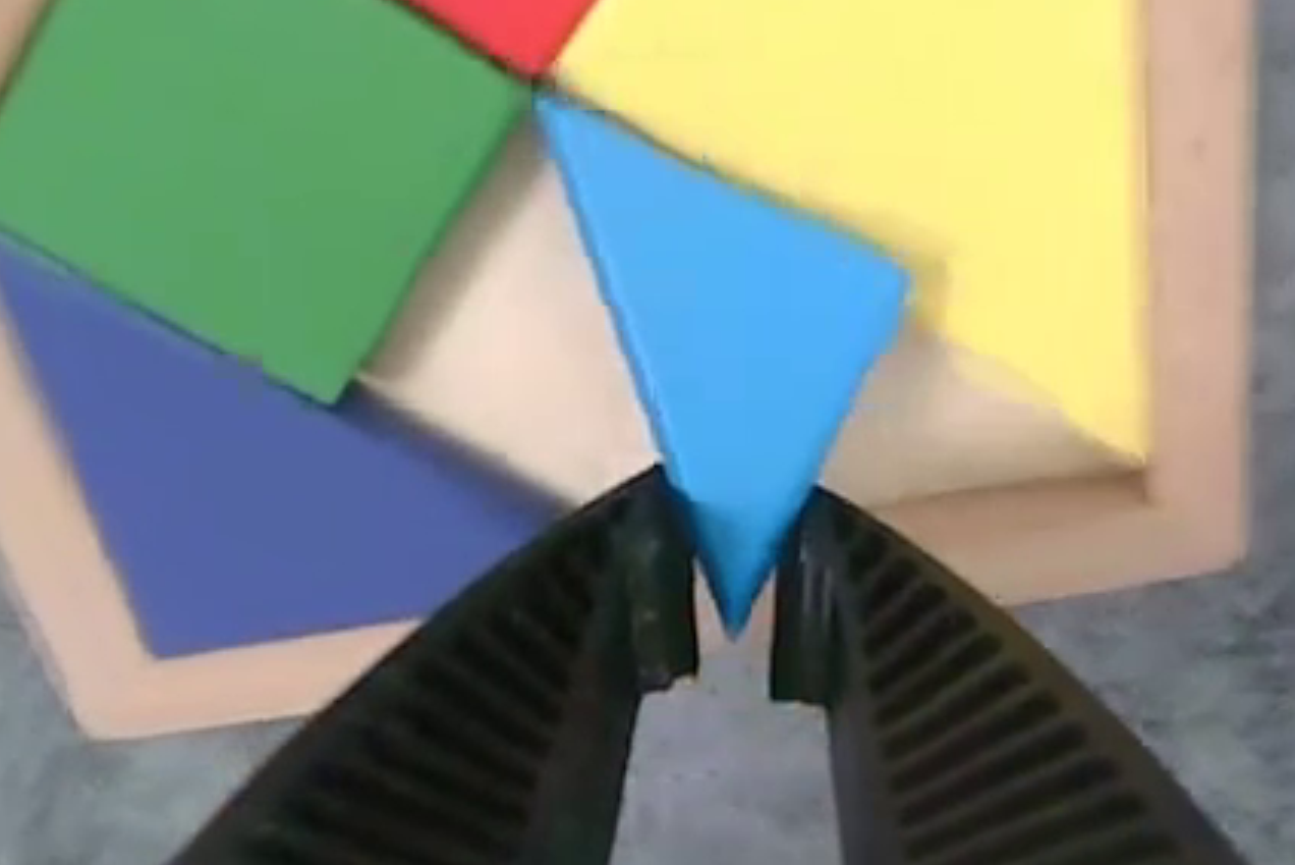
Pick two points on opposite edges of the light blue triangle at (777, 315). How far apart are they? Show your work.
True size ≈ 2.6 cm
Endpoints: (630, 369), (900, 271)
Size in the image = √((900 - 630)² + (369 - 271)²) = 287 px
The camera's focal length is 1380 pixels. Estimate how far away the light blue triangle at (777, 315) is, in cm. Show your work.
Depth = focal length · true size / size in the image = 1380 · 2.6 / 287 = 12.5 cm
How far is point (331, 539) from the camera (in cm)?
14.5
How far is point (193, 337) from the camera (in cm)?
13.4
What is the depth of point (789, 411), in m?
0.123
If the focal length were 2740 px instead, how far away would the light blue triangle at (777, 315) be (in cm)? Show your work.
Depth = focal length · true size / size in the image = 2740 · 2.6 / 287 = 24.8 cm
